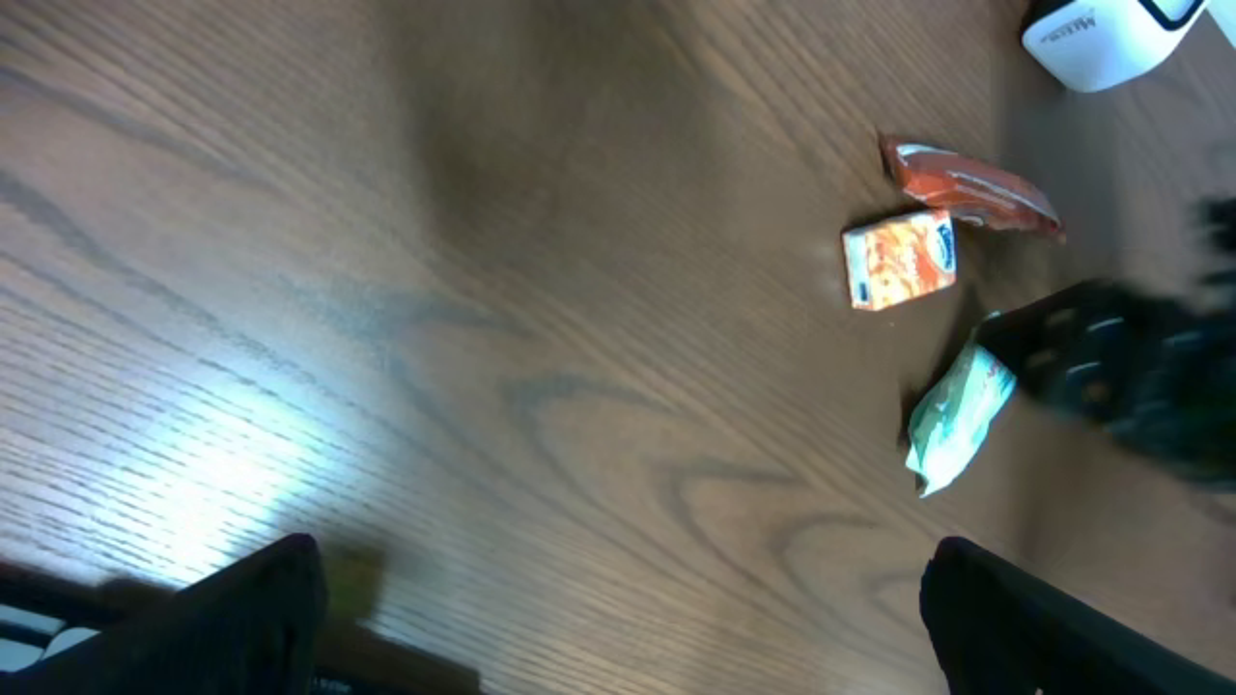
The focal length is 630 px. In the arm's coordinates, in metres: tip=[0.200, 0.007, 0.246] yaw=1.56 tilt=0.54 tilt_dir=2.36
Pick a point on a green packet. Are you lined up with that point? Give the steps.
Green packet: pixel (962, 402)
Spot straight below the gripper: (431, 375)
Error right in the image: about 0.354 m
Error up in the image: about -0.027 m
Image right, in the arm's axes = (cos(yaw), sin(yaw)) = (cos(1.56), sin(1.56)) = (0.011, 1.000)
Image up, in the arm's axes = (-sin(yaw), cos(yaw)) = (-1.000, 0.011)
Move = error right * image right + error up * image up = 0.354 * (0.011, 1.000) + (-0.027) * (-1.000, 0.011) = (0.031, 0.354) m
Goal = tip + move = (0.200, 0.007) + (0.031, 0.354) = (0.231, 0.361) m
Distance to move = sqrt(0.031^2 + 0.354^2) = 0.355 m
Lined up (within 0.02 m)? 0.355 >= 0.02, so no
